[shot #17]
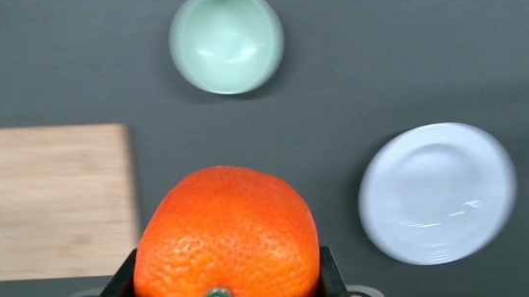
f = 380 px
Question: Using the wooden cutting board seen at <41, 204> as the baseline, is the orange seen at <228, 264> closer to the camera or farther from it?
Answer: closer

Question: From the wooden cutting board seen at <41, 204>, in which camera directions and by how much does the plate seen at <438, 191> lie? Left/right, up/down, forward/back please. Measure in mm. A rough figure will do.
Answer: 606 millimetres to the right, then 18 millimetres up, then 8 millimetres forward

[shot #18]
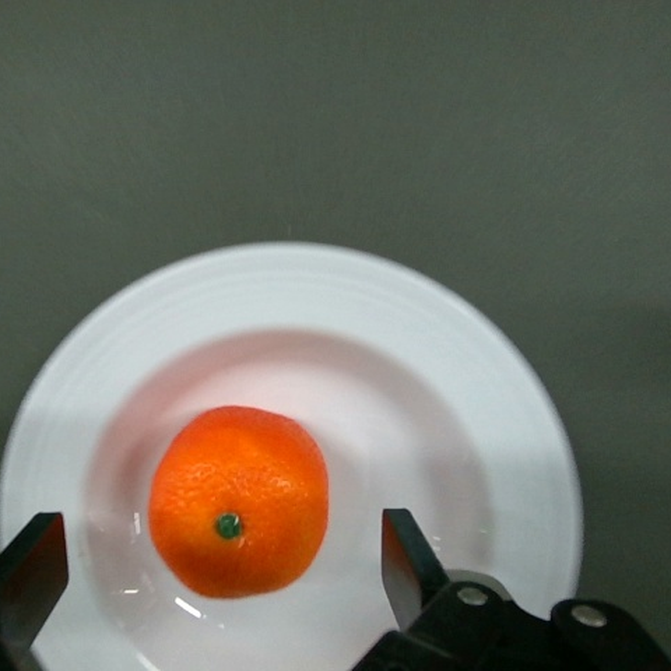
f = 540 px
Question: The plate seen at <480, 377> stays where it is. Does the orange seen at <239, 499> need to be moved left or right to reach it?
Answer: right

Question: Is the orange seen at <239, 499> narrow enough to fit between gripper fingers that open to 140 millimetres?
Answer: yes

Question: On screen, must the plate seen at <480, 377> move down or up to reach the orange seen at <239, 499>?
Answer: down

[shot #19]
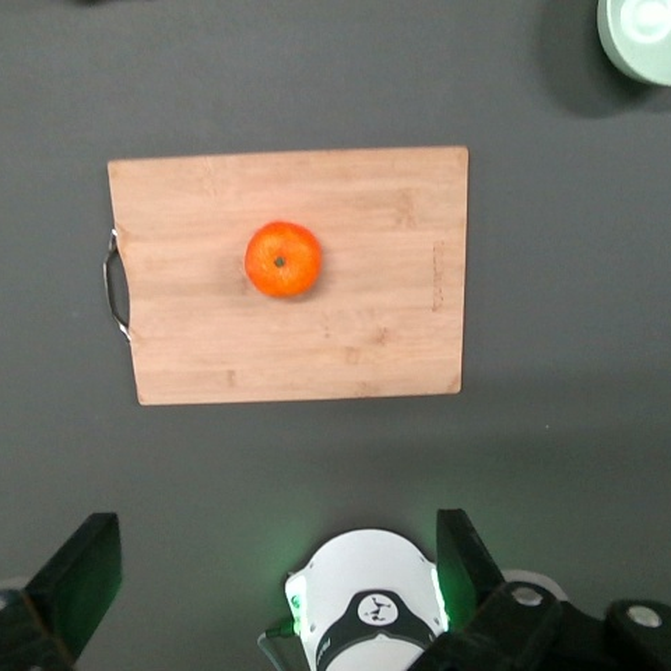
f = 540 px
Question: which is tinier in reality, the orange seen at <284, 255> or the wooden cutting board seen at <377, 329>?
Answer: the orange

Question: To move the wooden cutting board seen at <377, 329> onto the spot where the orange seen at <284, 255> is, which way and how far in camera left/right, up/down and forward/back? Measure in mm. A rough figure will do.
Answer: 87 millimetres to the left, then 62 millimetres up, then 73 millimetres back

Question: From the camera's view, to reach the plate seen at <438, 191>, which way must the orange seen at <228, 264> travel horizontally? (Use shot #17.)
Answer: right

